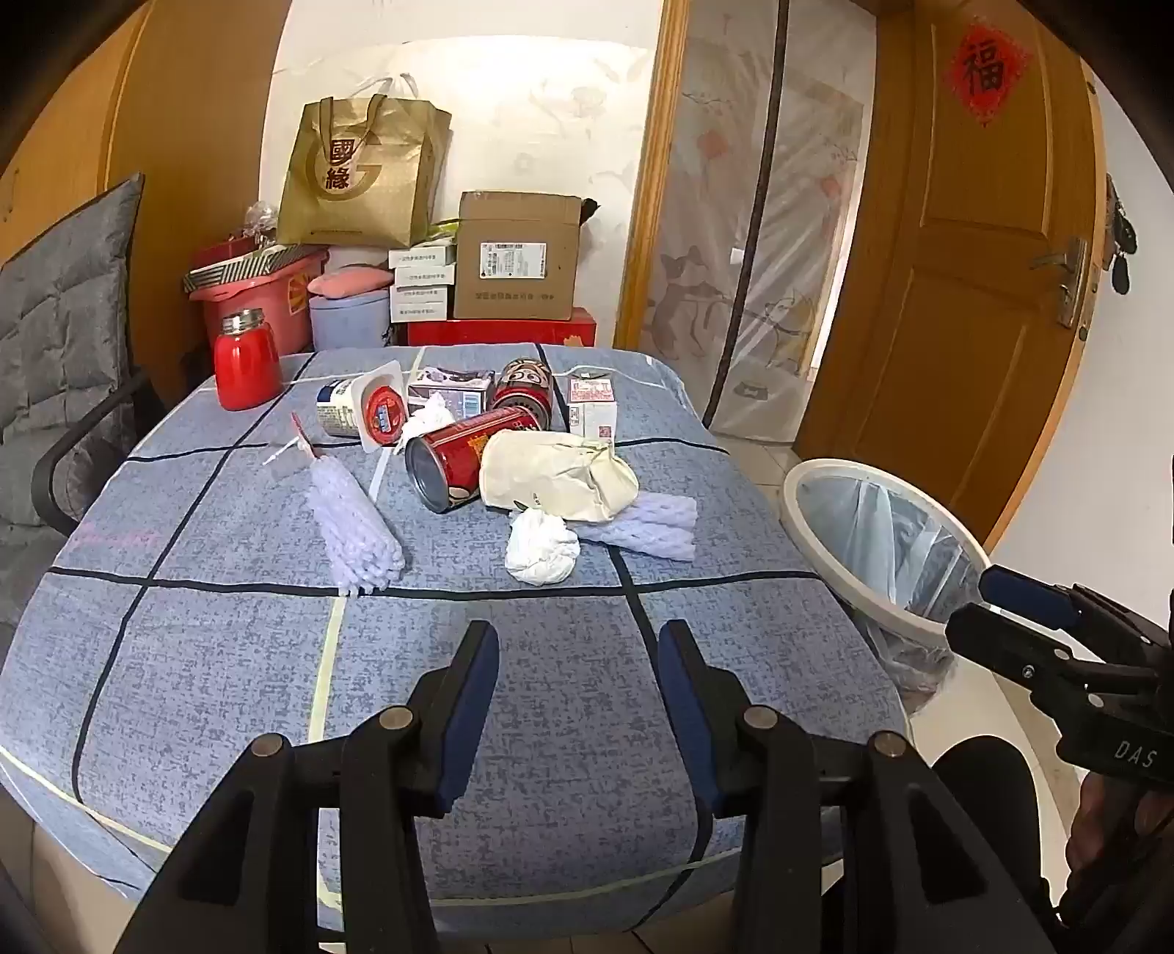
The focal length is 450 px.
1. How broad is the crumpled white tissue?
About 37 mm.
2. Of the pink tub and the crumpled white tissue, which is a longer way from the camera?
The pink tub is farther.
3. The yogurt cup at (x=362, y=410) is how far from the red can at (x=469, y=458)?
Approximately 116 mm.
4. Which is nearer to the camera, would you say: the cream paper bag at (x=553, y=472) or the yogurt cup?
The cream paper bag is in front.
